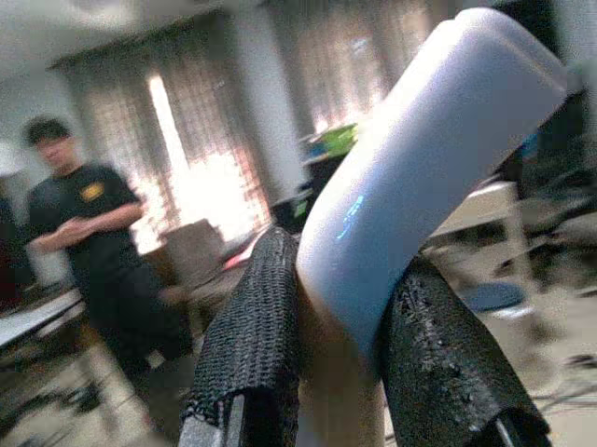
[request] Depth estimate for the spot at (404, 146), please. I need it in centimeters. Tell me briefly.
[reply] About 7.1cm.
[request] Tell me the distance from the camera to the spot at (410, 278). I need it in centimeters. Tell me briefly.
[reply] 7.4cm, roughly.
[request] how far apart the spot at (404, 146) and the spot at (256, 262)
I need it in centimeters. Tell me briefly.
[reply] Around 3.9cm, point to point.
[request] the depth at the spot at (417, 229), in centimeters? Answer in a sentence.
[reply] The camera is 7.2cm from the spot at (417, 229).
[request] Estimate the real-world distance between the spot at (408, 321) and the spot at (410, 278). I need it in centimeters. Tell me briefly.
[reply] About 1.0cm.
[request] How far back from the lens is the spot at (408, 321), in centimeters? Tell me briefly.
[reply] Roughly 6.6cm.
[request] please estimate depth for the spot at (346, 356)
I need it in centimeters. Answer in a sentence.
[reply] Its depth is about 7.8cm.
[request] Estimate the camera's range to the spot at (256, 262). I need it in centimeters. Answer in a sentence.
[reply] The spot at (256, 262) sits about 8.3cm away.
